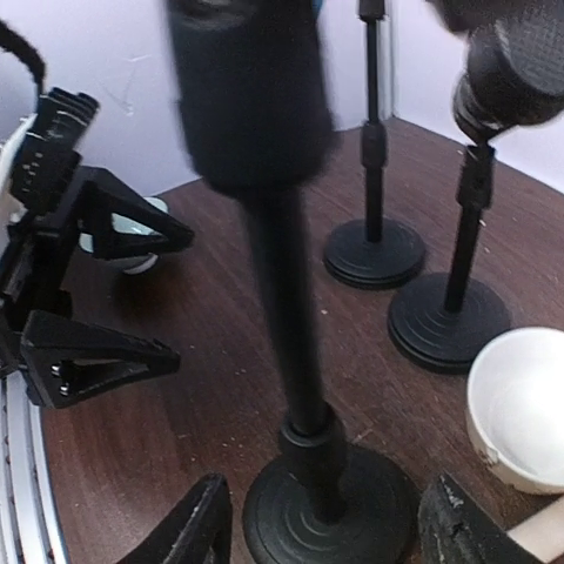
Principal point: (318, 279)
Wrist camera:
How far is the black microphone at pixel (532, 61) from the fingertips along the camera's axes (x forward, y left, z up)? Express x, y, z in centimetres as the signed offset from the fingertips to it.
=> 0.0, -6.1, 11.8
